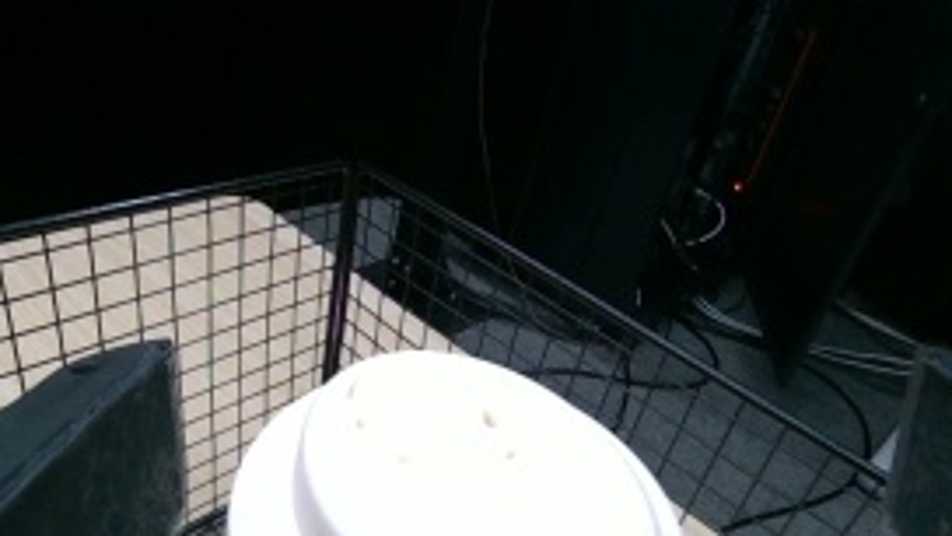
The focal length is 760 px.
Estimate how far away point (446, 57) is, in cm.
150.3
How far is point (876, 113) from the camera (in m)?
1.384
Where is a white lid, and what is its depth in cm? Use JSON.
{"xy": [477, 520], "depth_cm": 12.9}
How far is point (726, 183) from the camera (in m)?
1.780
